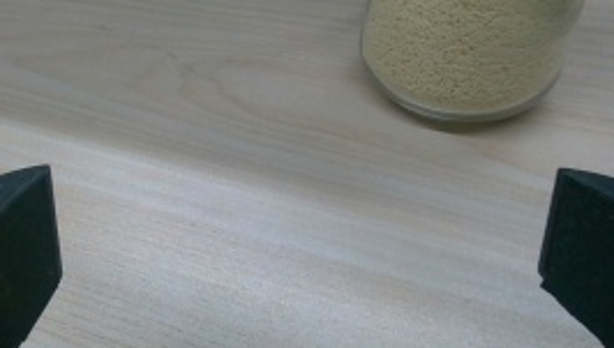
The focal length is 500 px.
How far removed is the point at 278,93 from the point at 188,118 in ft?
0.146

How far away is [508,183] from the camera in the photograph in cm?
20.3

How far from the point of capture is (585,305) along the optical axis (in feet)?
0.307

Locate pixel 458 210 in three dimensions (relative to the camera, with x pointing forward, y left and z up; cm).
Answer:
(19.3, -5.5, -1.3)

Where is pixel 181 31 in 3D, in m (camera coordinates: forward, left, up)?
(0.275, 0.072, 0.081)

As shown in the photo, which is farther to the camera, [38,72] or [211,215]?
[38,72]

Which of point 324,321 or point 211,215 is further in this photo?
point 211,215

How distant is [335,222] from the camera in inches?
7.33

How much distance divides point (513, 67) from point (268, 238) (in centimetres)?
11.7

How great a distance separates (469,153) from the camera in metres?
0.213

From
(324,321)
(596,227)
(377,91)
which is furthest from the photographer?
(377,91)

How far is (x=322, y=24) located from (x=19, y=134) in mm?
168

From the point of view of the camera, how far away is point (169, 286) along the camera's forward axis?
0.164m

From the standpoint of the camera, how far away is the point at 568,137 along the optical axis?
0.222m

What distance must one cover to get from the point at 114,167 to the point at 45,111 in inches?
2.20

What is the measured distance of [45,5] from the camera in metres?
0.294

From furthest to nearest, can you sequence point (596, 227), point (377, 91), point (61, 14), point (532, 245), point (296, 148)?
1. point (61, 14)
2. point (377, 91)
3. point (296, 148)
4. point (532, 245)
5. point (596, 227)

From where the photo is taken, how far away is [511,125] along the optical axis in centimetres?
22.6

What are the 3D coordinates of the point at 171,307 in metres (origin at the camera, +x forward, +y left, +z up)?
(0.159, 0.044, -0.043)

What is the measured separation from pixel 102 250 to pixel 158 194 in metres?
0.031

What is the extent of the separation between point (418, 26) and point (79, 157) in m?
0.150

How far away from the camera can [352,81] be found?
245mm
